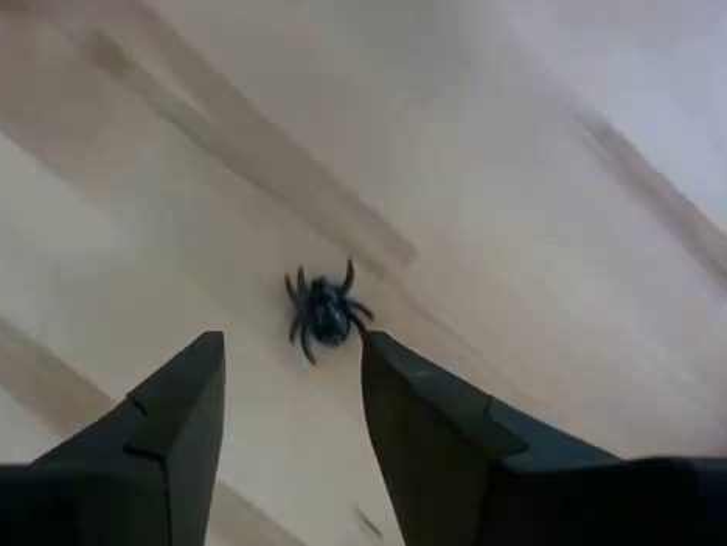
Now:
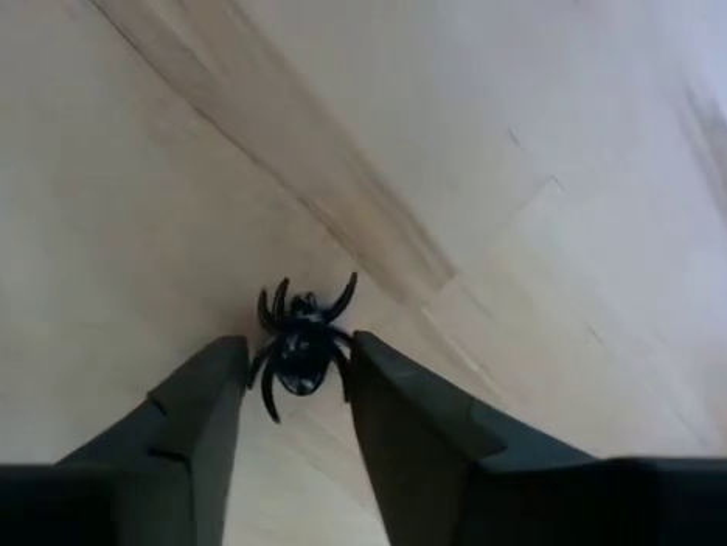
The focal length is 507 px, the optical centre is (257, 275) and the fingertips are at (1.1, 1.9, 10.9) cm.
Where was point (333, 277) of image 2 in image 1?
[332, 263]
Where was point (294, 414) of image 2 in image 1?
[328, 360]
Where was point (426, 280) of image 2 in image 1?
[395, 260]
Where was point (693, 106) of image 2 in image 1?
[583, 123]
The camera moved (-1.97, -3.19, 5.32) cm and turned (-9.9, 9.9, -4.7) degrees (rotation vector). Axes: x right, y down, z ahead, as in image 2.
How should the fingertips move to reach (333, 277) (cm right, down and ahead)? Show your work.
Match in image 1: (332, 263)
Lens distortion: small
Without the rotation = (332, 263) rotated by (9.9, -9.9, 4.7) degrees = (249, 177)
Disparity in y = 177 - 277 = -100 px
Pixels from centre = 177 - 275 = -98 px
Depth = (focal length × move down - pixels from centre × move ahead) / disparity = (507 × (-3.19) - (-98) × 5.32) / (-100) = (-1617.33 - (-521.36)) / (-100) = -1095.97 / (-100) = 11.0 cm
Right of the camera = (x - centre x) × depth / focal length = (333 - 257) × 11.0 / 507 = 1.6 cm
Down from the camera = (y - centre y) × depth / focal length = (277 - 275) × 11.0 / 507 = 0.0 cm
Offset = (right, down, depth) - fingertips = (1.6, 0.0, 11.0) - (1.1, 1.9, 10.9) = (0.5, -1.9, 0.1) cm
Between the fingers? maybe
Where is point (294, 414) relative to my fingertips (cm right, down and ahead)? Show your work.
Match in image 1: (328, 360)
Lens distortion: small
Without the rotation = (328, 360) rotated by (9.9, -9.9, 4.7) degrees = (236, 273)
Disparity in y = 273 - 414 = -141 px
Pixels from centre = 273 - 275 = -2 px
Depth = (focal length × move down - pixels from centre × move ahead) / disparity = (507 × (-3.19) - (-2) × 5.32) / (-141) = (-1617.33 - (-10.64)) / (-141) = -1606.69 / (-141) = 11.4 cm
Right of the camera = (x - centre x) × depth / focal length = (294 - 257) × 11.4 / 507 = 0.8 cm
Down from the camera = (y - centre y) × depth / focal length = (414 - 275) × 11.4 / 507 = 3.1 cm
Offset = (right, down, depth) - fingertips = (0.8, 3.1, 11.4) - (1.1, 1.9, 10.9) = (-0.3, 1.2, 0.5) cm
Between the fingers? maybe
